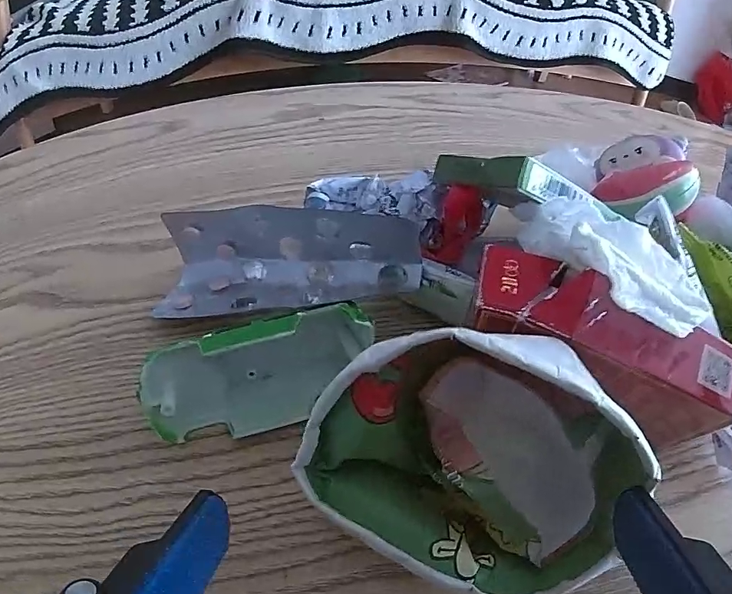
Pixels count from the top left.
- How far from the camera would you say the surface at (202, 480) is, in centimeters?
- about 14.5 centimeters
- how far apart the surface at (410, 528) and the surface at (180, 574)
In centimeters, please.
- about 5.6 centimeters
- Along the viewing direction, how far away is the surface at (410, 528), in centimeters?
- about 10.4 centimeters
